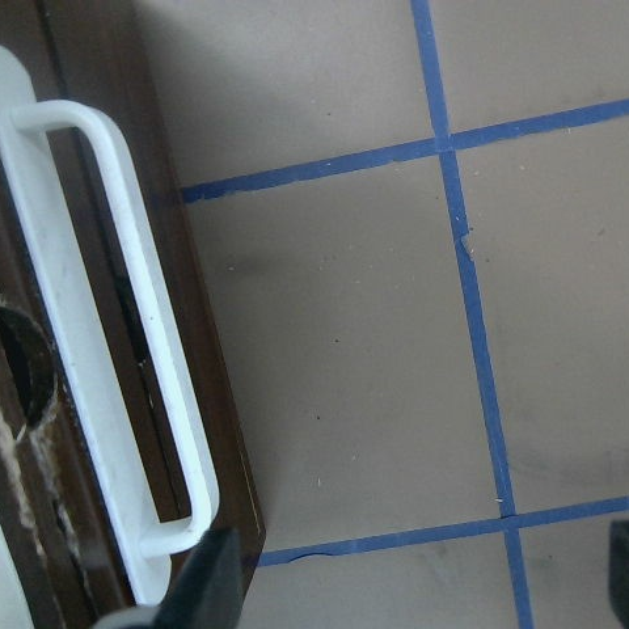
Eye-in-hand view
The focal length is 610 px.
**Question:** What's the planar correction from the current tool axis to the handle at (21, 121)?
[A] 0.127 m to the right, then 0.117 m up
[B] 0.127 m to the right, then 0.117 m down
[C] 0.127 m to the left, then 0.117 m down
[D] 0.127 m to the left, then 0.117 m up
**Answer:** [D]

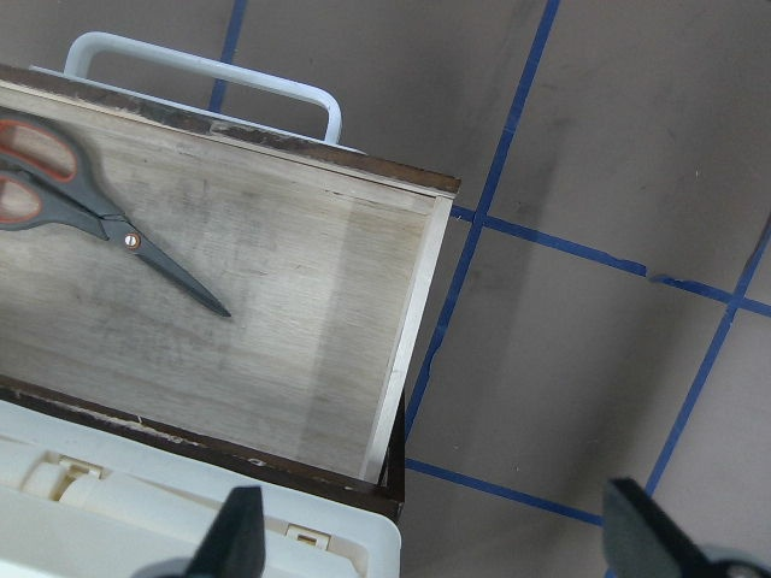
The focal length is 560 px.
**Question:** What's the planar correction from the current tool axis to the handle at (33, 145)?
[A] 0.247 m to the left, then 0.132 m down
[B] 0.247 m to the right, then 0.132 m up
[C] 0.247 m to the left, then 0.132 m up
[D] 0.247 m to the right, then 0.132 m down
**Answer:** [C]

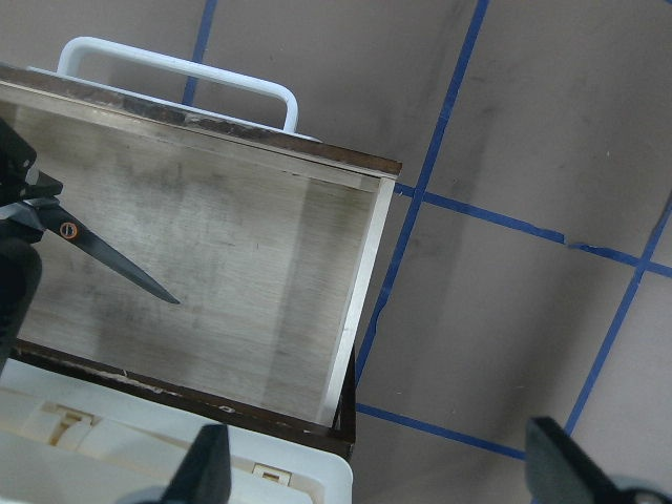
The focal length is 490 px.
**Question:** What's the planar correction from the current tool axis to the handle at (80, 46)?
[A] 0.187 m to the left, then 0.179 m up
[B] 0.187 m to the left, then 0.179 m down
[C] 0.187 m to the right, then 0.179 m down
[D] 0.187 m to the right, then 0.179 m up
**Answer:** [A]

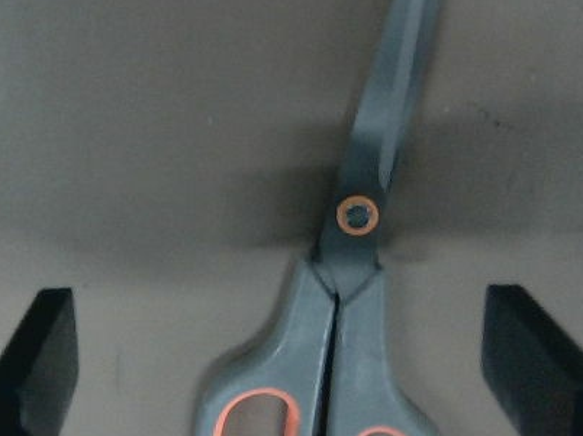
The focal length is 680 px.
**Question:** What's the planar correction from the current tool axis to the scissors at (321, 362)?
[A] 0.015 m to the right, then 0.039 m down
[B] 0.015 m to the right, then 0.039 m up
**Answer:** [A]

